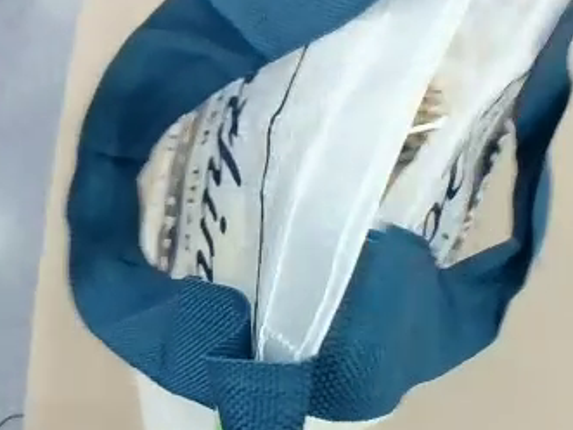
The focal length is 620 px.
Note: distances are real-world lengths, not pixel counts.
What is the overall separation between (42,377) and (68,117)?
7.57 inches

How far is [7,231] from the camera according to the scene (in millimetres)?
1409

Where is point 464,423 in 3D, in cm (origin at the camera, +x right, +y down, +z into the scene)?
(14.0, 16.0, 45.2)

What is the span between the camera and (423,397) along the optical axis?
1.478 feet

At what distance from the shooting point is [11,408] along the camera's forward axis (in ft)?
4.513

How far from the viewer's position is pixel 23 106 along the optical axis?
143.4cm

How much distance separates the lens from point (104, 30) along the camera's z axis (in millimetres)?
444

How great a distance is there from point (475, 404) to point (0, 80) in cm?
139.4

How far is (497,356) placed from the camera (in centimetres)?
45.7

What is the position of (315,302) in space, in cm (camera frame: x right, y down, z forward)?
(0.6, 1.7, 12.4)

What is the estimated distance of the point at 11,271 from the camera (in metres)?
1.402

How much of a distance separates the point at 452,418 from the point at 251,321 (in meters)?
0.376

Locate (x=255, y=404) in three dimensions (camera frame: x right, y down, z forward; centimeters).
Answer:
(-0.6, 3.5, 11.2)

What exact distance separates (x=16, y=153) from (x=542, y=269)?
1.303 meters

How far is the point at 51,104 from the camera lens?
1439mm

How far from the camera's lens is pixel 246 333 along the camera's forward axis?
126 millimetres
